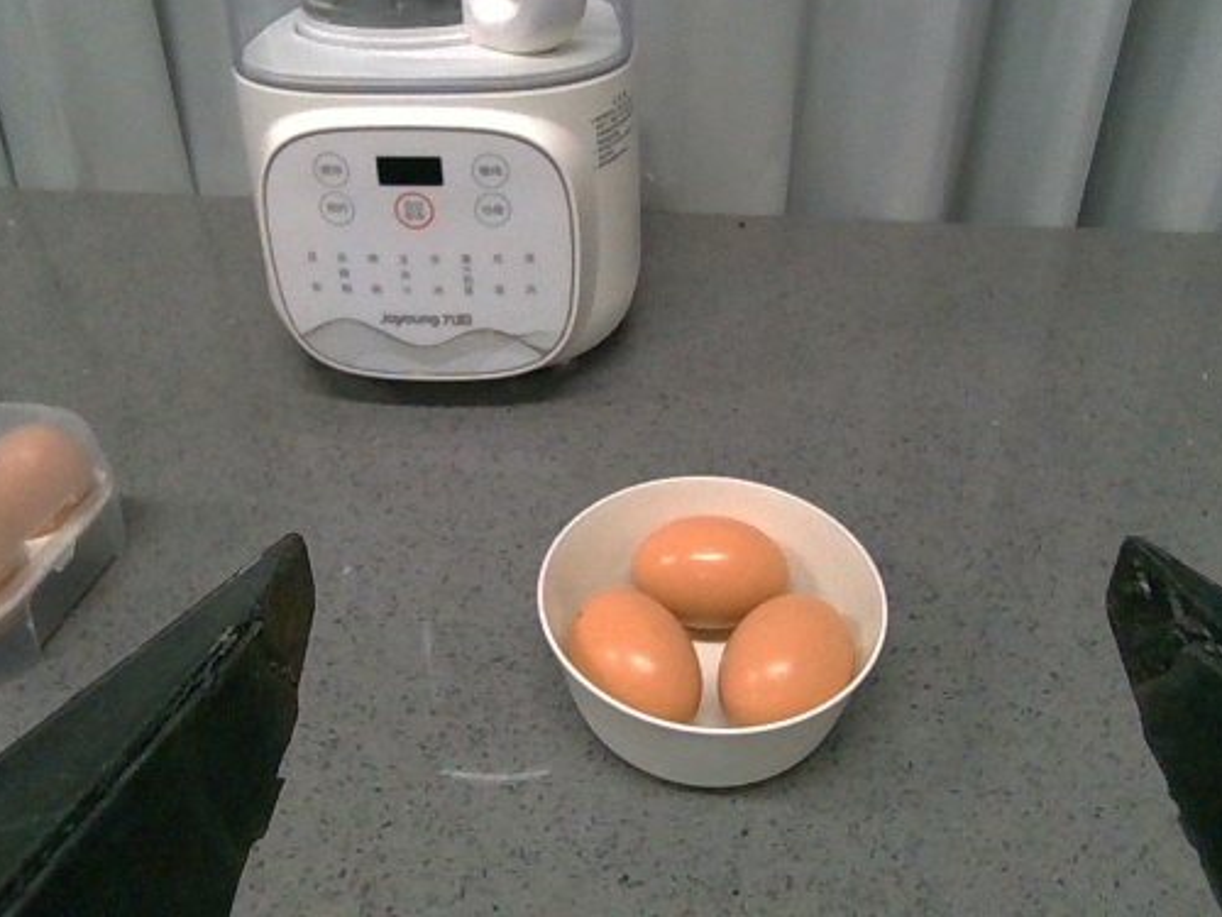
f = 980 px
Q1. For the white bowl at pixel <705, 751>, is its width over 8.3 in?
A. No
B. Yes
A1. A

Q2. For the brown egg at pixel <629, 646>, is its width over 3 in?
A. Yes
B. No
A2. B

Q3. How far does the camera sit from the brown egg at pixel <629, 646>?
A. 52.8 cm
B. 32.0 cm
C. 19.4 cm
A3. B

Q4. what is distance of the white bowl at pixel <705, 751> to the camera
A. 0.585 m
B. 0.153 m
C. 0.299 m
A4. C

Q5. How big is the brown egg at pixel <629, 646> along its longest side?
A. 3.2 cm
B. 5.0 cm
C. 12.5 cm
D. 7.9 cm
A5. B

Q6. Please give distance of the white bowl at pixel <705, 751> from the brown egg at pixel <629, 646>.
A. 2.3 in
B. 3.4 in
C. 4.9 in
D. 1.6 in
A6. D

